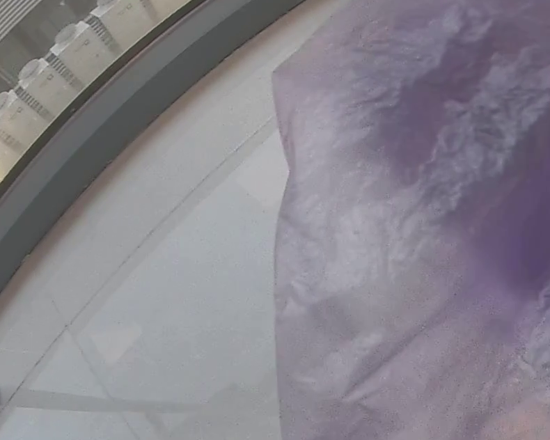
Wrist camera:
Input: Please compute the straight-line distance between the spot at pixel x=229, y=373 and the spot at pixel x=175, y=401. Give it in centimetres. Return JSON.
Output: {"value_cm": 6.2}
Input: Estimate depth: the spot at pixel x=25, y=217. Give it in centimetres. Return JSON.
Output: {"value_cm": 41.7}
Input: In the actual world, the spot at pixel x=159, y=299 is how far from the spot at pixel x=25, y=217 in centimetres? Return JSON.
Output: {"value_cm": 22.6}
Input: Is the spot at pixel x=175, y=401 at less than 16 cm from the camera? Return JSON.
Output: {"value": false}
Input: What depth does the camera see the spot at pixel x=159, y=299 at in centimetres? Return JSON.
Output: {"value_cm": 36.2}
